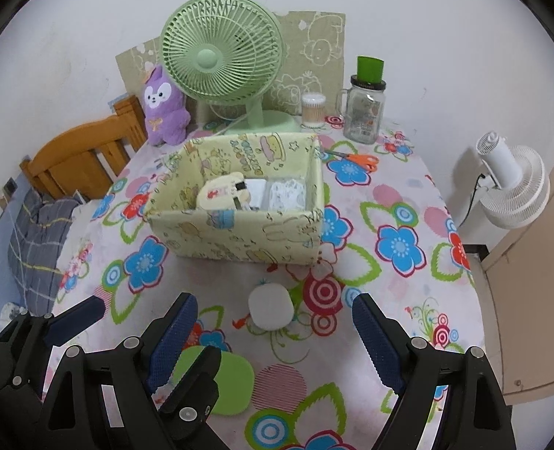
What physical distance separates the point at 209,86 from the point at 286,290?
1.078ft

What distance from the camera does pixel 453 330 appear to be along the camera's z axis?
197 millimetres

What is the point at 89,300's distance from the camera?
0.365 feet

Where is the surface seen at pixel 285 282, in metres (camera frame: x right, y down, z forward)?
(0.010, 0.069, 0.266)

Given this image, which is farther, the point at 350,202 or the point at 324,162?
the point at 324,162

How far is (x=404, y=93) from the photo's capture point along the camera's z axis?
450 mm

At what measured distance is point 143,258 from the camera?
0.993ft

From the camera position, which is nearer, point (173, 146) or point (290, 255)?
point (290, 255)

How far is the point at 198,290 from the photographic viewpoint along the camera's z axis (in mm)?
266

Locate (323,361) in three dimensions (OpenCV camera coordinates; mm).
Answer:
(49, 143, 204)

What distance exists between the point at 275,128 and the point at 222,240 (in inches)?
12.57

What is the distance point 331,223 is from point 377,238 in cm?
6.8

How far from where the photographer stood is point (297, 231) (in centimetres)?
21.8

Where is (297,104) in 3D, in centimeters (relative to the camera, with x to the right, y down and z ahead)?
(5.2, -31.1, 52.4)

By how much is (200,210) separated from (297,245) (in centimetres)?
10.6

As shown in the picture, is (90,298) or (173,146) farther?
(173,146)

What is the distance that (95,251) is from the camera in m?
0.318

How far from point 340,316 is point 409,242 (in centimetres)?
15.1

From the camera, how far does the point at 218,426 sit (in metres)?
0.161

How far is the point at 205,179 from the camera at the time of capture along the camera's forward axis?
35.7 centimetres

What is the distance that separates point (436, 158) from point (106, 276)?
0.901 metres

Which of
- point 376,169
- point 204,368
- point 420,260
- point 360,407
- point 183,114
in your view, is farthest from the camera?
point 183,114

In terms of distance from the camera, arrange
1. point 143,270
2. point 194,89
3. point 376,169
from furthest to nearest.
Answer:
point 376,169, point 194,89, point 143,270
